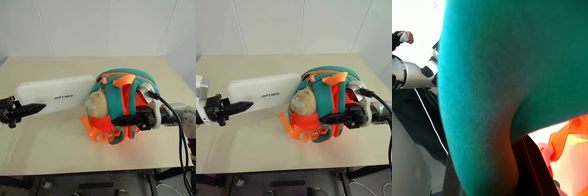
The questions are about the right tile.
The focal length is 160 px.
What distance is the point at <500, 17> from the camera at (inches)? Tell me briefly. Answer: Maybe 1.8 in.
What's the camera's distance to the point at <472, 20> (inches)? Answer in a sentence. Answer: That's 1.7 in.
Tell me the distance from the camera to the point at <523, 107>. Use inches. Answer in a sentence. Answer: Its depth is about 2.3 in.
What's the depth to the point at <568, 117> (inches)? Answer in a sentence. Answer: The depth is 2.5 in.
